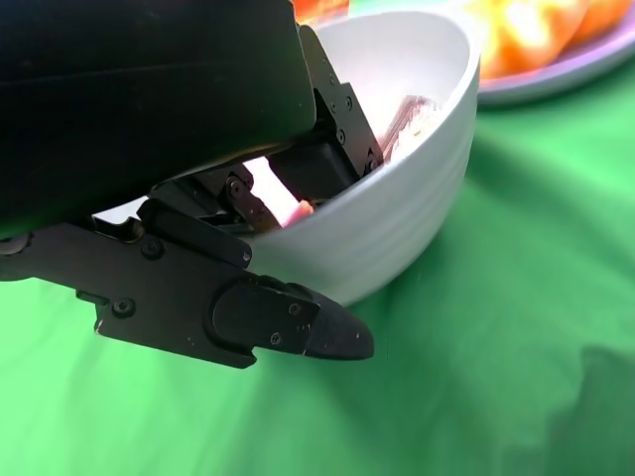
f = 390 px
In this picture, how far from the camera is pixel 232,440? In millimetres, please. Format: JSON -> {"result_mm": 181}
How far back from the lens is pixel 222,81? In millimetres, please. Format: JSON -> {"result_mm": 85}
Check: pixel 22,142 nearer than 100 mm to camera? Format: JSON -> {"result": true}
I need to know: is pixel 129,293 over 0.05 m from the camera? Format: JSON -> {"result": true}
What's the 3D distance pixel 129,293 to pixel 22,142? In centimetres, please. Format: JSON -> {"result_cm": 4.3}
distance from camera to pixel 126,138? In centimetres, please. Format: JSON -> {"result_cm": 7.2}
